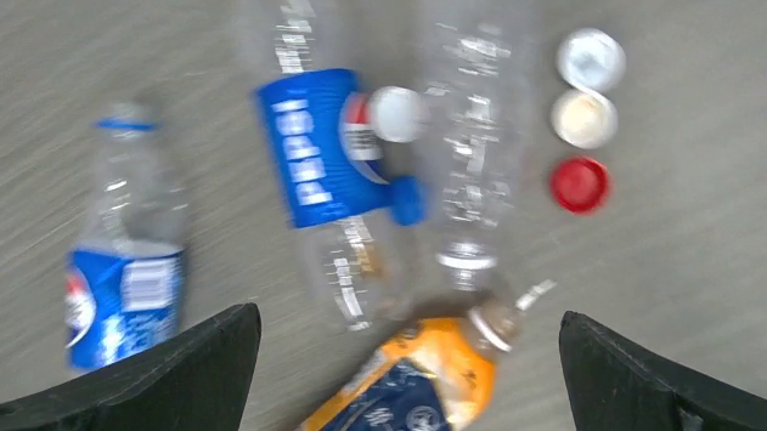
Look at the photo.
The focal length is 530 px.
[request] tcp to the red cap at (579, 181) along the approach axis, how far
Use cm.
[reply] 15.0 cm.
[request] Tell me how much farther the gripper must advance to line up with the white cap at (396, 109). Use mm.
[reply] 180 mm.
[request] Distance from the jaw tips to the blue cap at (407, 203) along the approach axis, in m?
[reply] 0.146 m.
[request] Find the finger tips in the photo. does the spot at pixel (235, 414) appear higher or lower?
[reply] Lower.
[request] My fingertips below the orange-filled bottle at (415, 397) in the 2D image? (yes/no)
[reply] No.
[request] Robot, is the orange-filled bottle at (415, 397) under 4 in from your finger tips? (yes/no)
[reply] No.
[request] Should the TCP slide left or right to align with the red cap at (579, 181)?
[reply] Right.
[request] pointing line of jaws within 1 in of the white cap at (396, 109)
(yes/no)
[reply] No.
